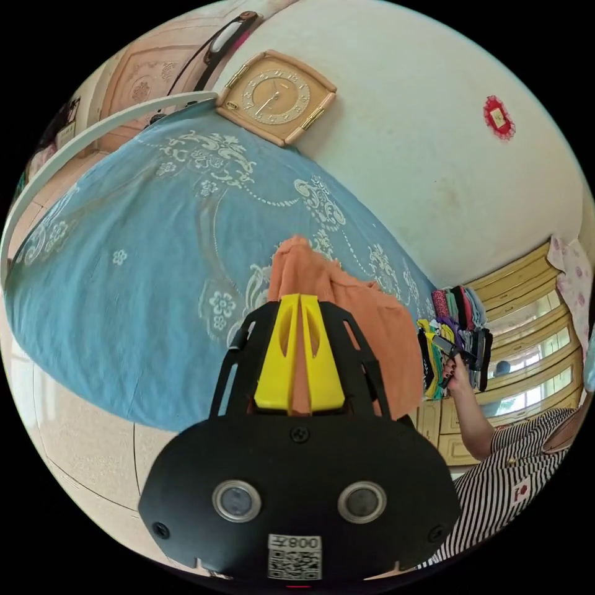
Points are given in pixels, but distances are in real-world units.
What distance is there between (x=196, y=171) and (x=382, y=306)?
688 mm

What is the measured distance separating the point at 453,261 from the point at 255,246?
1.83m

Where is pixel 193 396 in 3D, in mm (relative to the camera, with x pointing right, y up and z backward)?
(-149, -133, -194)

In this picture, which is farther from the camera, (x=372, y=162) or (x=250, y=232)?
(x=372, y=162)

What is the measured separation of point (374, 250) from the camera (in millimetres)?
789

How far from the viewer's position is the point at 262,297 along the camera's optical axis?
0.33 m

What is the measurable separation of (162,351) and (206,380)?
0.245 feet

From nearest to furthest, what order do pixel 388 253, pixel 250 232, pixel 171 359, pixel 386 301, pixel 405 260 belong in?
pixel 171 359 < pixel 250 232 < pixel 386 301 < pixel 388 253 < pixel 405 260

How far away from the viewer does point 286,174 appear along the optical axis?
54.5 centimetres

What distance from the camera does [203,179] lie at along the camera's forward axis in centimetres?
32.2

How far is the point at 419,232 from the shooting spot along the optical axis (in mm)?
1078

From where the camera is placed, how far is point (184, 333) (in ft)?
0.72

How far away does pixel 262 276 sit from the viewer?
0.34 meters

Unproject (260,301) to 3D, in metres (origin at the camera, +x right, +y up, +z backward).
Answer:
(-0.074, 0.001, -0.320)

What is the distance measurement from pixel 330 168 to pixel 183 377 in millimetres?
1081

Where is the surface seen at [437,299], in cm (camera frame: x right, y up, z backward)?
(129.9, 2.7, -133.9)

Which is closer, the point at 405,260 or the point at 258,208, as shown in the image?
the point at 258,208

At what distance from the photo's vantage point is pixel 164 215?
24.4 cm

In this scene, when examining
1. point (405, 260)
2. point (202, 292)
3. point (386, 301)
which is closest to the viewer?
point (202, 292)

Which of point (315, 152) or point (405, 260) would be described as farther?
point (405, 260)

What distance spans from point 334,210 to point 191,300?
651 millimetres

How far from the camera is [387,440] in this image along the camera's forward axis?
42mm

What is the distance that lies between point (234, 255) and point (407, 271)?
1179 millimetres
